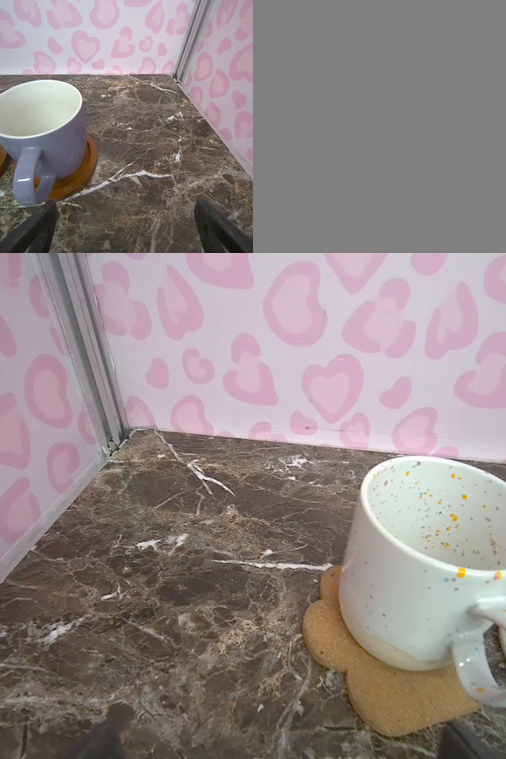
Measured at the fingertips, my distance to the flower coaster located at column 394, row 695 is 130 millimetres.
